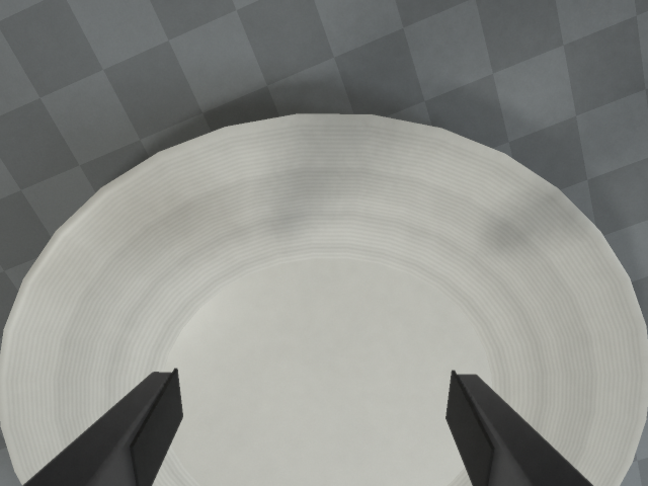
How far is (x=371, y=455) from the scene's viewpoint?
0.628 ft

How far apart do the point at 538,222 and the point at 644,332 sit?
0.204 ft

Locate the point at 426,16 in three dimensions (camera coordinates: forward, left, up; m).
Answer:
(0.136, -0.035, 0.076)

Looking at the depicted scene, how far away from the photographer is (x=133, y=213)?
136 millimetres

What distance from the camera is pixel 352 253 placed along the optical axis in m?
0.158

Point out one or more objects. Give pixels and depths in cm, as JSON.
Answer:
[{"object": "plate", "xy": [327, 309], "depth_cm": 16.6}]

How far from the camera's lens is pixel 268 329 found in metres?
0.169

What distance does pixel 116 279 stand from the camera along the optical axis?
0.487 feet

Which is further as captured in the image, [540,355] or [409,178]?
[540,355]

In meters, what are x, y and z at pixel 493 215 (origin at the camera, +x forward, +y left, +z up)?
(0.142, -0.059, 0.010)

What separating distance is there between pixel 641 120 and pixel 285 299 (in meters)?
0.149

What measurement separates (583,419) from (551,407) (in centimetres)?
1.3

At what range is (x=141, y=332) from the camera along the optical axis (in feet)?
0.535

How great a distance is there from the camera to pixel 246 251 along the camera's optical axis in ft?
0.506

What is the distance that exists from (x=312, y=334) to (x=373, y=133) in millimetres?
87

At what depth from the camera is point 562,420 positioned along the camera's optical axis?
176 millimetres

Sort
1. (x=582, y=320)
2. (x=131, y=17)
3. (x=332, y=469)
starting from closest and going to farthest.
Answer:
(x=131, y=17) → (x=582, y=320) → (x=332, y=469)

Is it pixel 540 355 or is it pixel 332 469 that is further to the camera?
pixel 332 469
